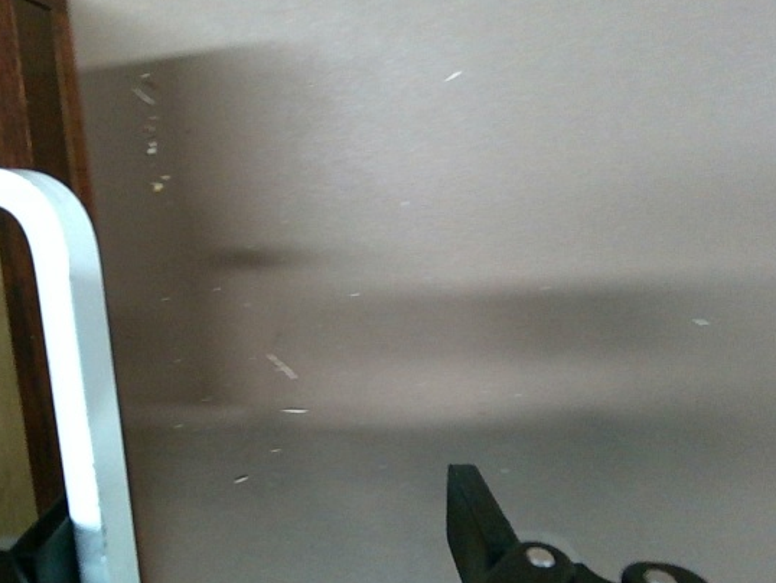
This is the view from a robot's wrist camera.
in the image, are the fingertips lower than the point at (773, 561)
No
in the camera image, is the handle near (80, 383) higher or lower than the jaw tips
Higher
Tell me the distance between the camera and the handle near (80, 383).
4.5 in
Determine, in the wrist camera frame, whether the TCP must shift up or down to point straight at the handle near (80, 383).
Up
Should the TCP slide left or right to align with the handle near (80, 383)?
Left
